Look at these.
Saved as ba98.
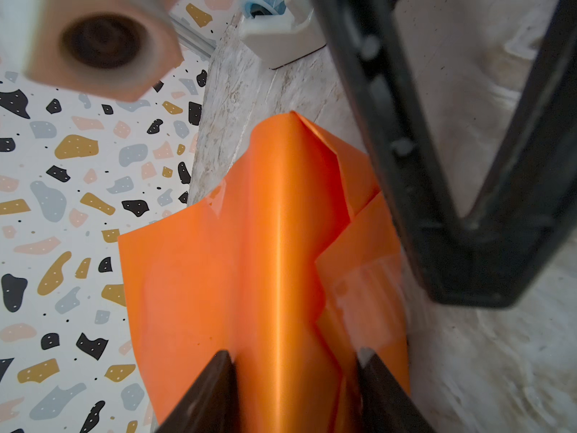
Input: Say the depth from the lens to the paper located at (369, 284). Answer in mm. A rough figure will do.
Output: 92
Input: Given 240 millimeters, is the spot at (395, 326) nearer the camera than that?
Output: Yes
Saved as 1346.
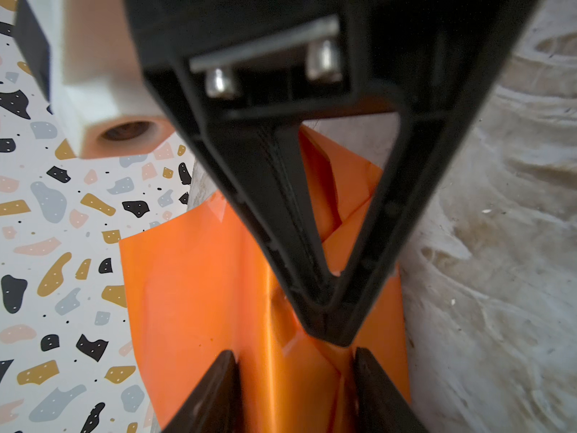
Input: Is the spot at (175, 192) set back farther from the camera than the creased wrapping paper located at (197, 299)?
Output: Yes
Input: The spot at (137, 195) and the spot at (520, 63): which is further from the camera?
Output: spot at (137, 195)
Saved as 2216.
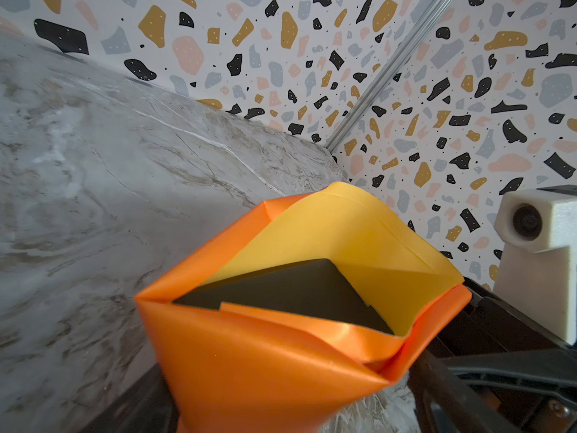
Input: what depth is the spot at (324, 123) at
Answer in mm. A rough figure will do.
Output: 774
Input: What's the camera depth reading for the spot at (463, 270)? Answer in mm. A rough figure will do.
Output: 586
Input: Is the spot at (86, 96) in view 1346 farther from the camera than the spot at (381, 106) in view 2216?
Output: No
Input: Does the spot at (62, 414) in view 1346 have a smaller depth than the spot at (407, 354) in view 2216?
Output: No
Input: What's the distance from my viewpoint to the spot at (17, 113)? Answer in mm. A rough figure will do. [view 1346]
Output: 414
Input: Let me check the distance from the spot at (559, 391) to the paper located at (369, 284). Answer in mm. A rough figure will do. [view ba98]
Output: 67
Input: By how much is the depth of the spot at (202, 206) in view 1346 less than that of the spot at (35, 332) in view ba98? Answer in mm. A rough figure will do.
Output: 232
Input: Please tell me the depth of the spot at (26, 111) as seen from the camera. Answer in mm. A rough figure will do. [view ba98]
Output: 421
